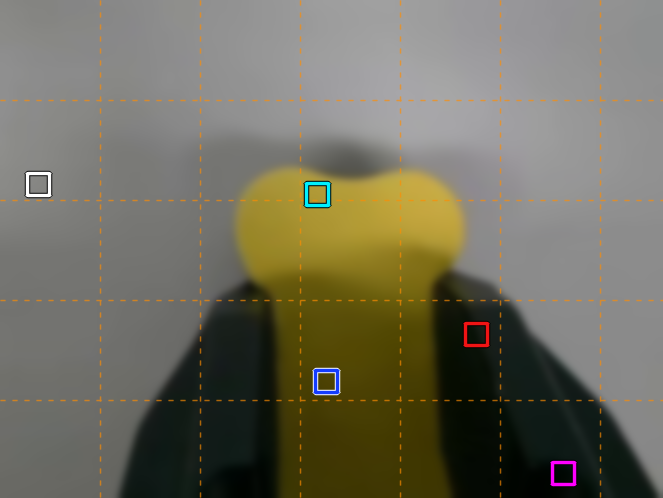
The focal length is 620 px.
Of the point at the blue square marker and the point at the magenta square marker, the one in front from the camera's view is the point at the magenta square marker.
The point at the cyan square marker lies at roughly 90 millimetres from the camera.
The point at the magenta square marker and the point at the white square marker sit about 96 millimetres from each other.
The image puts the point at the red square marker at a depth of 75 millimetres.
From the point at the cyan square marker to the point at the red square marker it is 31 millimetres.
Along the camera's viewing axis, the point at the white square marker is 109 millimetres out.
